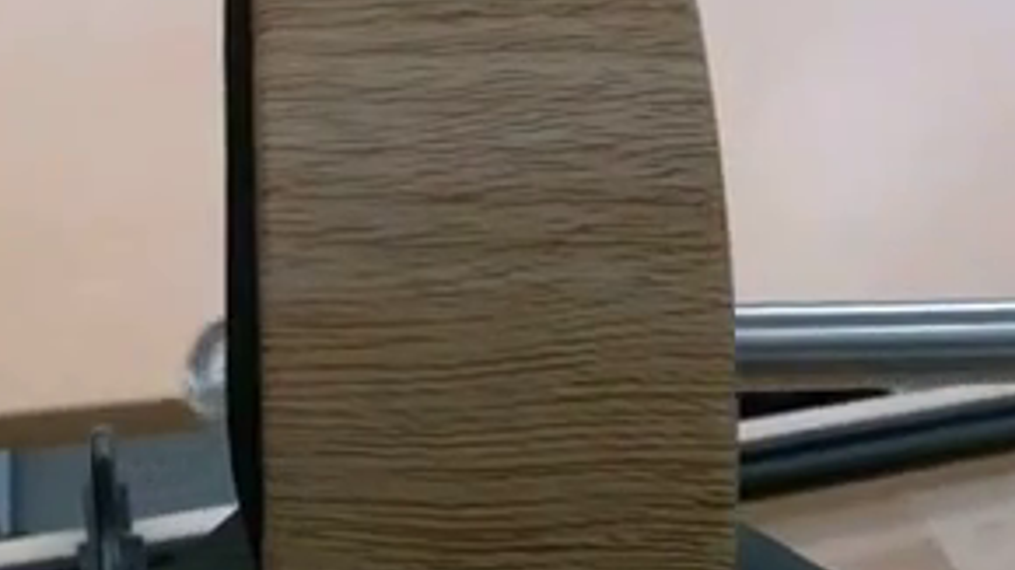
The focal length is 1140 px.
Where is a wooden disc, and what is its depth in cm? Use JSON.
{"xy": [498, 403], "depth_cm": 8.0}
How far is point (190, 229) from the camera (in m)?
0.63
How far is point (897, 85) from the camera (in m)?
0.80
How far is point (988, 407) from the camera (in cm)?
54.6
